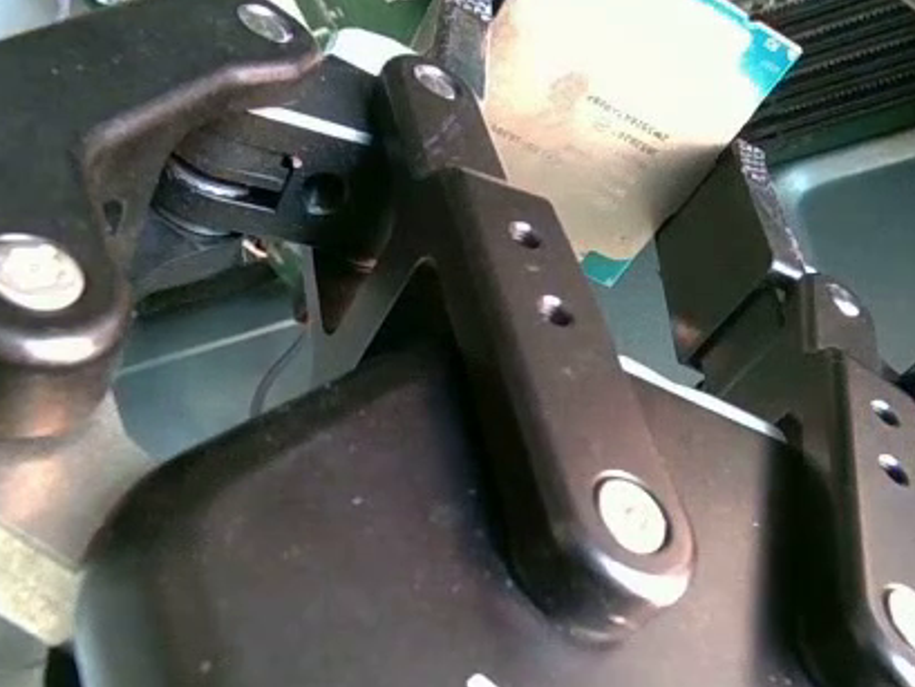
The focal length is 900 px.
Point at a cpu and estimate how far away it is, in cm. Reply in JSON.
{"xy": [645, 61], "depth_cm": 12.7}
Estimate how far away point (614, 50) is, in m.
0.126
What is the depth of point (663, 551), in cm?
6.1
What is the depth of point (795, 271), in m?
0.117
